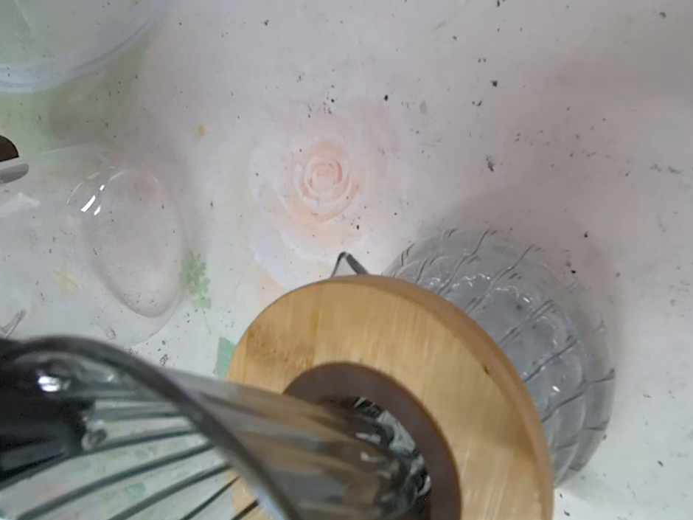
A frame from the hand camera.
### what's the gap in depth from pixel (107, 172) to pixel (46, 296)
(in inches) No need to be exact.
3

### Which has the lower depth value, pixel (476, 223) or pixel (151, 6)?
pixel (476, 223)

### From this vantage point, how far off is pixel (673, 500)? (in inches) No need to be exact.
7

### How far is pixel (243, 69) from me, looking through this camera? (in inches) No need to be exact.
11

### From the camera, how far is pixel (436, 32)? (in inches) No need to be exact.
9

